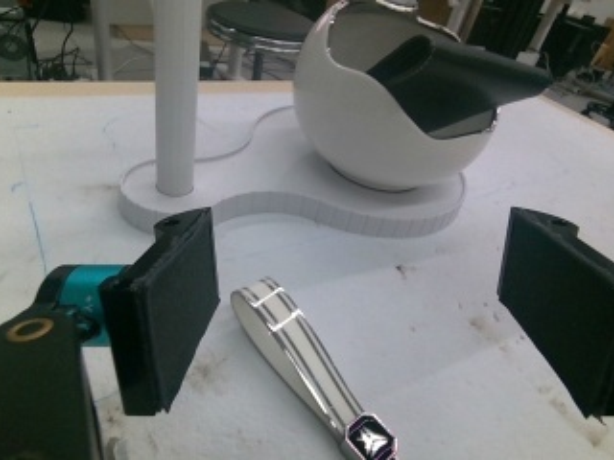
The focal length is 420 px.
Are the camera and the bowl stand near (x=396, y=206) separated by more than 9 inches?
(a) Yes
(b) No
a
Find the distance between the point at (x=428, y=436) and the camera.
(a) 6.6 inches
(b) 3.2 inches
a
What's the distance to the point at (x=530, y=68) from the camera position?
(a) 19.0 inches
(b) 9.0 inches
b
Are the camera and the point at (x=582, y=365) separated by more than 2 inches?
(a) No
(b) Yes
b
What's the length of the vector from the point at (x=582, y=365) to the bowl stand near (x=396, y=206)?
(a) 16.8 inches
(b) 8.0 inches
b
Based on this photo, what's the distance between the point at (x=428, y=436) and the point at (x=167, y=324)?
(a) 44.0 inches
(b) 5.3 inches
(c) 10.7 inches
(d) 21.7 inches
b
